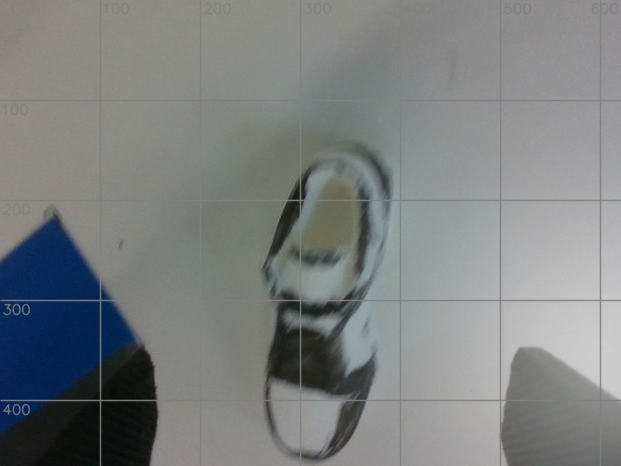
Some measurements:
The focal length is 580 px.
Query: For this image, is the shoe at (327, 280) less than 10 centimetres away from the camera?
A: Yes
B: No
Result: B
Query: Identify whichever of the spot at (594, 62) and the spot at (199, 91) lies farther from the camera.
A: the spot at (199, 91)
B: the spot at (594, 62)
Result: A
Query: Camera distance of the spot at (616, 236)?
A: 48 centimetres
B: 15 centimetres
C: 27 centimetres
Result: C
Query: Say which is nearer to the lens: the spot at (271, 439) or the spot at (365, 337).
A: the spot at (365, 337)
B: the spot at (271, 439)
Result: A
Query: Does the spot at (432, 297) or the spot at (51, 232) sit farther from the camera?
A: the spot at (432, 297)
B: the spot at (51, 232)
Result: B
